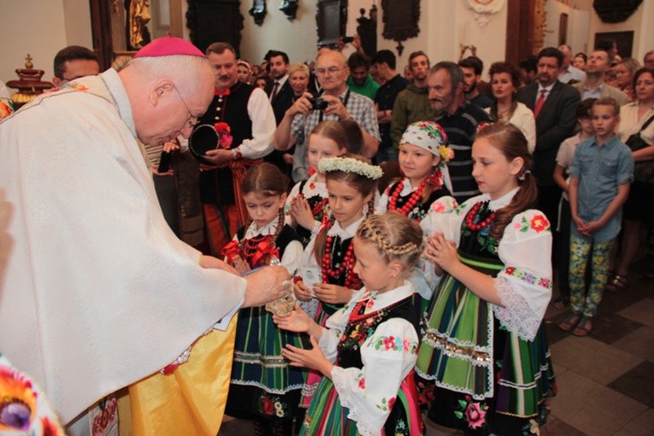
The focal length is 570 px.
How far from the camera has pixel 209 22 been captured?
37.8 ft

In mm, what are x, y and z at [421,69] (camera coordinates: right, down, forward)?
(1004, -1570, 6051)

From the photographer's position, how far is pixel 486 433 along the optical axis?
2.30 meters

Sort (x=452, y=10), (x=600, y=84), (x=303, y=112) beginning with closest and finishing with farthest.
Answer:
(x=303, y=112) < (x=600, y=84) < (x=452, y=10)

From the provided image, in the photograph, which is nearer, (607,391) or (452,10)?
(607,391)

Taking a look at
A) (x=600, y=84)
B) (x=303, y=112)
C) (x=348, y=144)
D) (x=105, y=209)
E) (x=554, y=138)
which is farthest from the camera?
(x=600, y=84)

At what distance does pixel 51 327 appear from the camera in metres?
1.50

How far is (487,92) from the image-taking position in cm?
655

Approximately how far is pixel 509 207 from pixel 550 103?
10.1ft

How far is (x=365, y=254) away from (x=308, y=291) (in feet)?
2.13

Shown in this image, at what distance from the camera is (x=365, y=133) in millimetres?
3885

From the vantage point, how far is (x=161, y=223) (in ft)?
5.27

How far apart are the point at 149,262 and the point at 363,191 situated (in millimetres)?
1247

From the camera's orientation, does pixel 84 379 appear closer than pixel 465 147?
Yes

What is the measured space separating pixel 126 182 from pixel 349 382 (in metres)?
0.93

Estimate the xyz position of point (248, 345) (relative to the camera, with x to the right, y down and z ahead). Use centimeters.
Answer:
(-35, 57, 253)

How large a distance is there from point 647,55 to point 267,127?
476 centimetres

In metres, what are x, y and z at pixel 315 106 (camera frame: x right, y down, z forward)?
(-0.07, -0.75, 3.83)

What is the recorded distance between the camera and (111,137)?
160 cm

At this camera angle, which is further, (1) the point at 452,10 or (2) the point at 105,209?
(1) the point at 452,10

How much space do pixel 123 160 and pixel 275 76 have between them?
535cm

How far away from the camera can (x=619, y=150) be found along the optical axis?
386cm

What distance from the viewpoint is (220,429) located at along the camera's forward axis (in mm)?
2932
